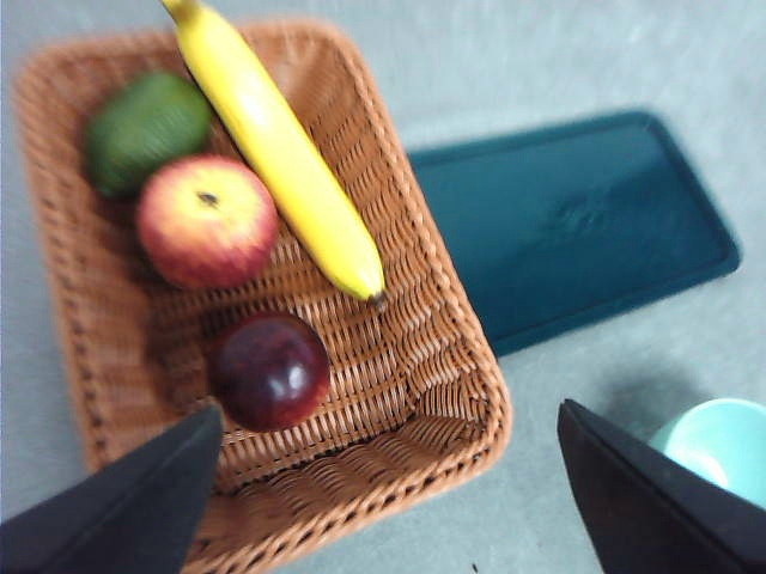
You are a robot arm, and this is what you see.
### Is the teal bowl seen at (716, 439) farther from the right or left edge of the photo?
left

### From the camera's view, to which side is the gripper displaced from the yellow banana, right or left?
right

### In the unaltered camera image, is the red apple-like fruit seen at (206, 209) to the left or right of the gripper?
left

